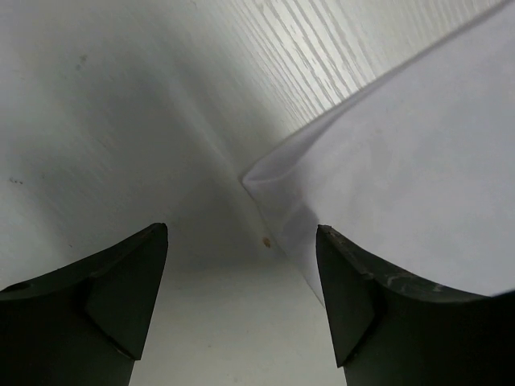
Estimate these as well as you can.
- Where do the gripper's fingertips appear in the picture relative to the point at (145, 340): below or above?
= above
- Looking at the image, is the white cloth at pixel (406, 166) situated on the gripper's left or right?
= right
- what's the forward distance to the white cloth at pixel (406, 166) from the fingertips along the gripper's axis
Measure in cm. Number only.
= 2.7
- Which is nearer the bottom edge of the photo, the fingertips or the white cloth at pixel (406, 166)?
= the fingertips
